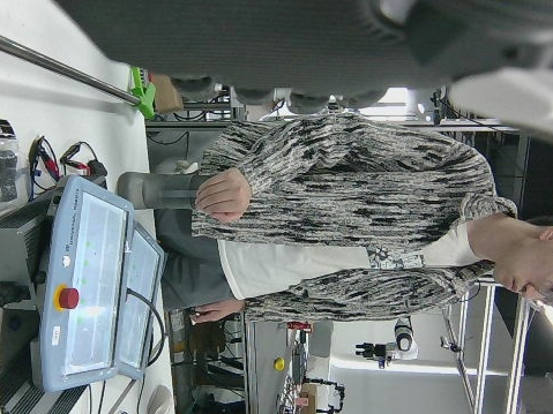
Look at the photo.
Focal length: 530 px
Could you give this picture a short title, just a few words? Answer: Sideways view of a robotics lab
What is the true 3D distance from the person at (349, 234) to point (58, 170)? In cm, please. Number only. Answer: 56.3
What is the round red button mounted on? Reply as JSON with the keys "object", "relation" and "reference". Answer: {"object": "round red button", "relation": "on", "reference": "light blue-framed control pendant with a screen"}
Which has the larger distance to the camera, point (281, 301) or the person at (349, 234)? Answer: point (281, 301)
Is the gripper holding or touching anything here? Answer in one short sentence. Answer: No, it doesn't appear to be holding anything.
